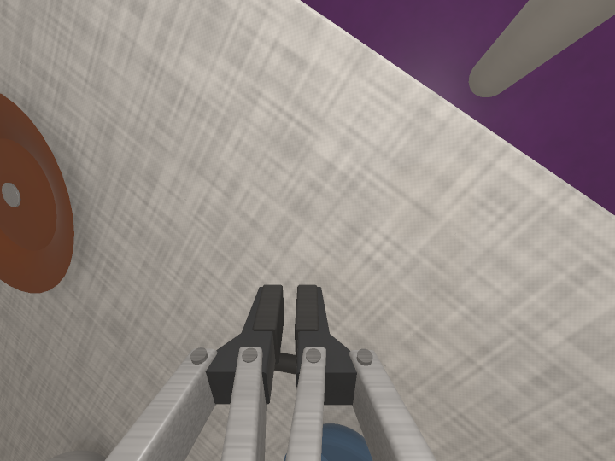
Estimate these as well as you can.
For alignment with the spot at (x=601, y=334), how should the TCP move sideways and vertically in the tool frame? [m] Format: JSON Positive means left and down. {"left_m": -0.166, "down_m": 0.035}
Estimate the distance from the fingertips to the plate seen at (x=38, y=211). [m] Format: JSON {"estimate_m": 0.295}
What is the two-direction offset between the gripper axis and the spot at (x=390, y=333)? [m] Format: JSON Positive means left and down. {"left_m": -0.063, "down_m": 0.064}
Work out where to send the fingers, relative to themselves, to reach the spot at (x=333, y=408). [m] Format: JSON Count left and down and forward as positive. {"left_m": -0.027, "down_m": 0.140, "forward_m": 0.031}
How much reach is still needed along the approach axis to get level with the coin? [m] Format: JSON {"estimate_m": 0.155}
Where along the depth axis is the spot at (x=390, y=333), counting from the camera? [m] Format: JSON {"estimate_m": 0.174}
